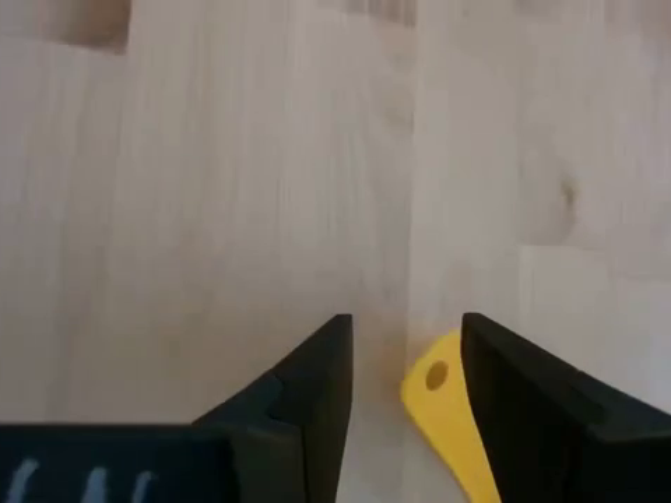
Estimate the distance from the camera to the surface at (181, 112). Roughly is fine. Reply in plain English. The surface at (181, 112) sits 5 in from the camera.
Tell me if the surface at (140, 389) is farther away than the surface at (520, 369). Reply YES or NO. YES.
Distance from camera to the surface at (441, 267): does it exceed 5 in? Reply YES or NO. YES.
